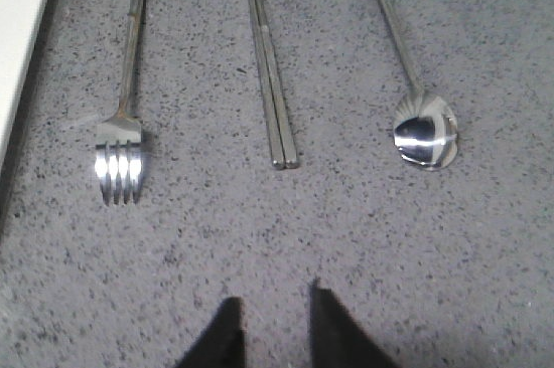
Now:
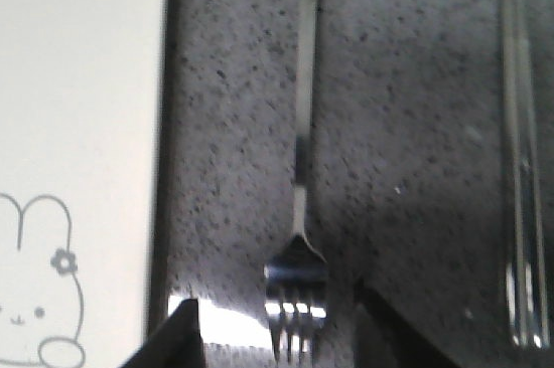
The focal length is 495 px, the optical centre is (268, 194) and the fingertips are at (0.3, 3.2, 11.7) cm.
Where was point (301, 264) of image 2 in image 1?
[122, 126]
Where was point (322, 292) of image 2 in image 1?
[138, 149]
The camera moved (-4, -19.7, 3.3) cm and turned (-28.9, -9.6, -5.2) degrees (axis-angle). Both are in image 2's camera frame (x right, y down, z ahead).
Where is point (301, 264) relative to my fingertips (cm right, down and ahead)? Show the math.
In image 1: (122, 126)
Lens distortion: small
Corrected for the turn = (122, 126) rotated by (28.9, 9.6, 5.2) degrees = (208, -179)
Shift in y = -179 - 264 = -443 px
Pixels from centre = -179 - 194 = -373 px
Depth = (focal length * move down - pixels from centre * move ahead) / shift = (495 * (-19.7) - (-373) * 3.3) / (-443) = (-9751.5 - (-1230.9)) / (-443) = -8520.6 / (-443) = 19.2 cm
Right of the camera = (x - centre x) * depth / focal length = (301 - 268) * 19.2 / 495 = 1.3 cm
Down from the camera = (y - centre y) * depth / focal length = (264 - 194) * 19.2 / 495 = 2.7 cm
From the fingertips = (right, down, depth) - fingertips = (1.3, 2.7, 19.2) - (0.3, 3.2, 11.7) = (1.0, -0.5, 7.5) cm
Between the fingers? no
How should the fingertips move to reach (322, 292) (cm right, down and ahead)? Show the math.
In image 1: (138, 149)
Lens distortion: small
Corrected for the turn = (138, 149) rotated by (28.9, 9.6, 5.2) degrees = (226, -146)
Shift in y = -146 - 292 = -438 px
Pixels from centre = -146 - 194 = -340 px
Depth = (focal length * move down - pixels from centre * move ahead) / shift = (495 * (-19.7) - (-340) * 3.3) / (-438) = (-9751.5 - (-1122)) / (-438) = -8629.5 / (-438) = 19.7 cm
Right of the camera = (x - centre x) * depth / focal length = (322 - 268) * 19.7 / 495 = 2.1 cm
Down from the camera = (y - centre y) * depth / focal length = (292 - 194) * 19.7 / 495 = 3.9 cm
From the fingertips = (right, down, depth) - fingertips = (2.1, 3.9, 19.7) - (0.3, 3.2, 11.7) = (1.8, 0.7, 8.0) cm
Between the fingers? no
